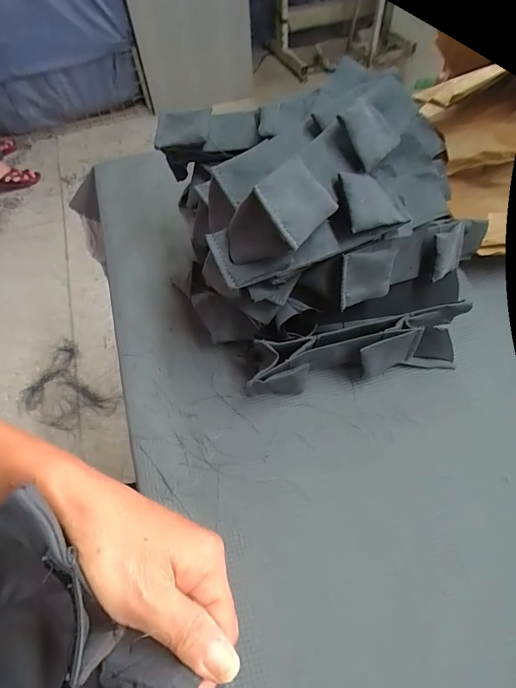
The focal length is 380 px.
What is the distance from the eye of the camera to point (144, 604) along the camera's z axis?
16.6 cm

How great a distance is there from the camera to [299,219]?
23.7 centimetres

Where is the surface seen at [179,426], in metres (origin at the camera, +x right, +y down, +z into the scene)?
(-0.067, 0.071, 0.325)

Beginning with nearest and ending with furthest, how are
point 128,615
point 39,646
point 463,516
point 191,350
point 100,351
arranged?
point 128,615
point 39,646
point 463,516
point 191,350
point 100,351

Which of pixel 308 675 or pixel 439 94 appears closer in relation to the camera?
pixel 308 675

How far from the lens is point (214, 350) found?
36.8 cm

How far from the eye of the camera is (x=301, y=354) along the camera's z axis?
30.5cm

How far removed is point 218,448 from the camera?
0.313 metres

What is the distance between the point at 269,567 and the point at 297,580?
0.067 ft

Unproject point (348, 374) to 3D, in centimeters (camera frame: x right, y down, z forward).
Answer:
(8.1, 2.7, 34.2)

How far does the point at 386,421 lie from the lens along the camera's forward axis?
319 mm

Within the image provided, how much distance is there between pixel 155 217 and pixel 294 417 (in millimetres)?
329

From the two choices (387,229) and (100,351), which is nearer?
(387,229)

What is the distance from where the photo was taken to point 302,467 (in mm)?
302

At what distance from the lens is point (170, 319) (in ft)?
1.296

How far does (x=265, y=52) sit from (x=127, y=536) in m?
2.894

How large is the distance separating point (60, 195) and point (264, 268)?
7.269ft

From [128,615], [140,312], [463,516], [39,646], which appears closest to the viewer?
[128,615]

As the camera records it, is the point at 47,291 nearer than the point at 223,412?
No

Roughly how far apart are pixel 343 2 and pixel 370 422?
2580mm

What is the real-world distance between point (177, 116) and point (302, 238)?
0.708 ft

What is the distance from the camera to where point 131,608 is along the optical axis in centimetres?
16.7

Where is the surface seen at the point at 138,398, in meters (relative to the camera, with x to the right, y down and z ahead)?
(-0.109, 0.049, 0.349)
